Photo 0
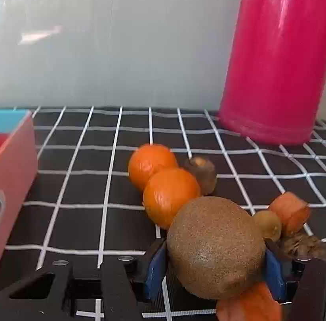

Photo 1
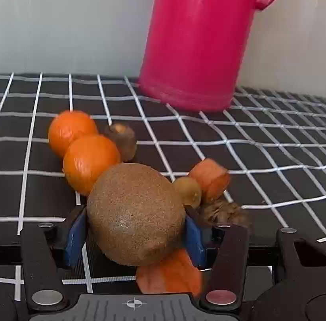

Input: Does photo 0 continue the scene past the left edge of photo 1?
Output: yes
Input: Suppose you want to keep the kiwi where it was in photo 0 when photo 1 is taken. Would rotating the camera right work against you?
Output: yes
